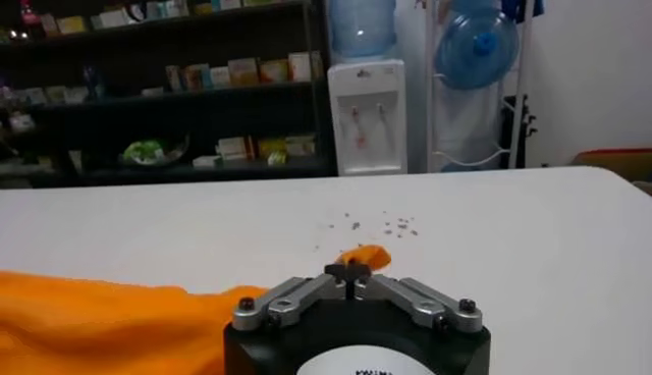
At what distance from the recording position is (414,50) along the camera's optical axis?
155.2 cm

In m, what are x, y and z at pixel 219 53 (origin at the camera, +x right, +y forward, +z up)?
(-0.560, 1.703, 0.697)

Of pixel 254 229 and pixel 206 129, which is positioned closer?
pixel 254 229

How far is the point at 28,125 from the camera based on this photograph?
1.591 metres

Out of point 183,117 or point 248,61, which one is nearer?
point 248,61

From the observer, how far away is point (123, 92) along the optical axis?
186.5 cm

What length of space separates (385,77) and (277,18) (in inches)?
26.72

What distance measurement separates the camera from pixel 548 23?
1429mm

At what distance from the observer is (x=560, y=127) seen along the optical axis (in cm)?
159.7

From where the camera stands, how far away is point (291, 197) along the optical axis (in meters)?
0.505

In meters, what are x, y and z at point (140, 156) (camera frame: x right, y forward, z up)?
(-0.984, 1.740, 0.180)

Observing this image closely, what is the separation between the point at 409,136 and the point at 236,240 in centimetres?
144.0

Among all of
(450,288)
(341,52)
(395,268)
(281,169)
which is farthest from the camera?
(281,169)

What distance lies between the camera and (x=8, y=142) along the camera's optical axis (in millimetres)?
1439

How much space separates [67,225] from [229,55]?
1.401 meters

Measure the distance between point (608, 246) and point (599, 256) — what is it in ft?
0.075

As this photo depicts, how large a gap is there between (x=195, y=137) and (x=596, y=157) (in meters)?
2.046

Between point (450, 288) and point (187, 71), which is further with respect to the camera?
point (187, 71)

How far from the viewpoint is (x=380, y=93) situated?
4.260 feet

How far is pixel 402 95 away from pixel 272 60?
722 millimetres

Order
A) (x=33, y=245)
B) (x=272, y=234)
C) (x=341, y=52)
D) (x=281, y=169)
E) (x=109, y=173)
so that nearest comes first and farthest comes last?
(x=272, y=234) → (x=33, y=245) → (x=341, y=52) → (x=281, y=169) → (x=109, y=173)

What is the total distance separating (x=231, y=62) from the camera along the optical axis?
1612 millimetres

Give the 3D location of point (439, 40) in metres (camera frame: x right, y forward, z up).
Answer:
(0.415, 1.270, 0.570)
